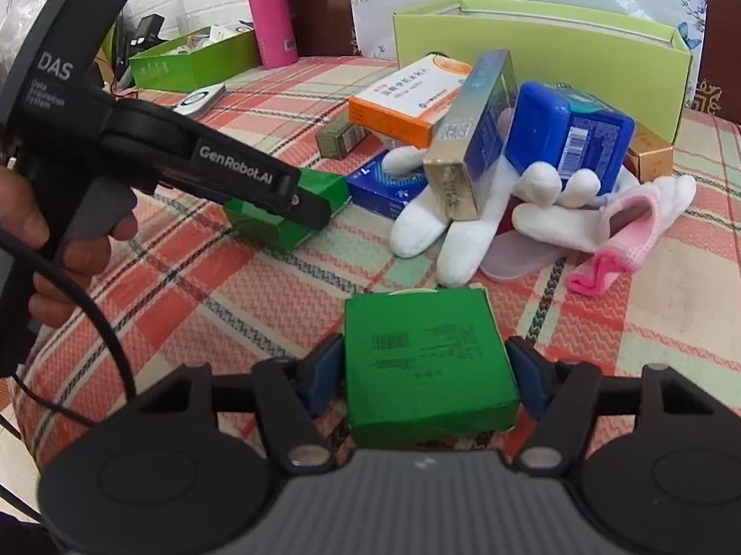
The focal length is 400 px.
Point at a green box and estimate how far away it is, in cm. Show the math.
Pixel: (427, 363)
Edge pixels: (346, 372), (509, 363)
Size in pixels = √((509 − 346)² + (372 − 363)²) = 163 px
Actual size ≈ 5.2 cm
Distance = focal length × actual size ÷ size in pixels = 400 × 5.2 ÷ 163 = 12.8 cm
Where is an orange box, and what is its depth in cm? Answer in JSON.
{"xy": [403, 106], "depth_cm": 25.4}
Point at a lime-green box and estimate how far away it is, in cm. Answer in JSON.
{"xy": [631, 63], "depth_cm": 26.4}
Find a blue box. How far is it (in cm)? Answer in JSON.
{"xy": [380, 192], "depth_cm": 23.9}
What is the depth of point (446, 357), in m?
0.122
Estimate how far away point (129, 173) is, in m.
0.136
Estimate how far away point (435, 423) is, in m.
0.109
